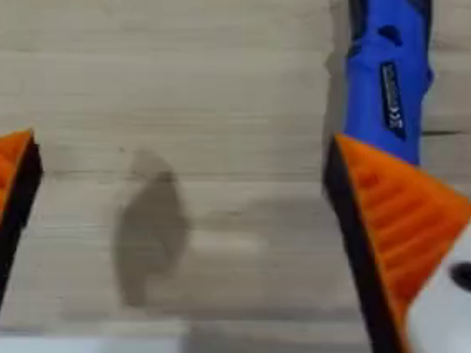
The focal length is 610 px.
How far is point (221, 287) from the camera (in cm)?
39.8
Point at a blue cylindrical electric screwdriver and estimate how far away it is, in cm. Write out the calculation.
Location: (388, 72)
Opposite edges: (352, 40), (429, 42)
Apparent size = √((429 − 352)² + (42 − 40)²) = 77 px
True size ≈ 4.8 cm
Distance = focal length × true size ÷ apparent size = 610 × 4.8 ÷ 77 = 38.0 cm
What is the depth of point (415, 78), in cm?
38.3
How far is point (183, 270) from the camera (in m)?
0.40
